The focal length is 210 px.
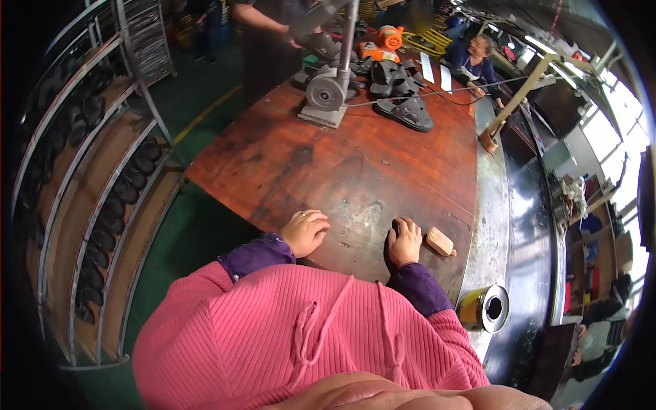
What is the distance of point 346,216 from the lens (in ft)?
1.835

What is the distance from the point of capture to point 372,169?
639 millimetres

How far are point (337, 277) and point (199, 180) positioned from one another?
46.5 centimetres

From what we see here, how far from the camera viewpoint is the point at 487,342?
1.413ft

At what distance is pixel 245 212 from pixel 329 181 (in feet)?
0.809

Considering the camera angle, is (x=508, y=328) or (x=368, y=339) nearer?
(x=368, y=339)

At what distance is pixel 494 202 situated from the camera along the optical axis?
2.281 feet

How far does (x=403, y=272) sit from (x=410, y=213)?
0.203 metres

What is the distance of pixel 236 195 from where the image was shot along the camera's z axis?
51.4 cm

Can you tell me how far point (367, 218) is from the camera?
568 mm

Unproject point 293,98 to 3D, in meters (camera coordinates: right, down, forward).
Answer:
(-0.154, -0.383, 0.724)

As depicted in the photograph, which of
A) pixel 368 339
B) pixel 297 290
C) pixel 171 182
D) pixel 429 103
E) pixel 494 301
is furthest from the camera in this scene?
pixel 171 182

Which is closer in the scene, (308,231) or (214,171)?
(308,231)

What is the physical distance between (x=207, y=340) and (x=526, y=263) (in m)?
1.153

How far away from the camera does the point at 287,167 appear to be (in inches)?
23.10

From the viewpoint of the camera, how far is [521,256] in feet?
2.129

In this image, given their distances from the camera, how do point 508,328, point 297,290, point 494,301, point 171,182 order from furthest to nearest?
point 171,182
point 508,328
point 494,301
point 297,290

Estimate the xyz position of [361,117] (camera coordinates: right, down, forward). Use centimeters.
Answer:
(10.2, -30.6, 73.5)

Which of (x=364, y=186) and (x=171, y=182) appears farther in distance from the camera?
(x=171, y=182)

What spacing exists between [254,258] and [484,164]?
990 mm

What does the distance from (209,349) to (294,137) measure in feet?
1.985

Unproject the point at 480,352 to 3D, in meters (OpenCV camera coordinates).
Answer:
(0.468, 0.488, 0.408)

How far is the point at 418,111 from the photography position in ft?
2.416
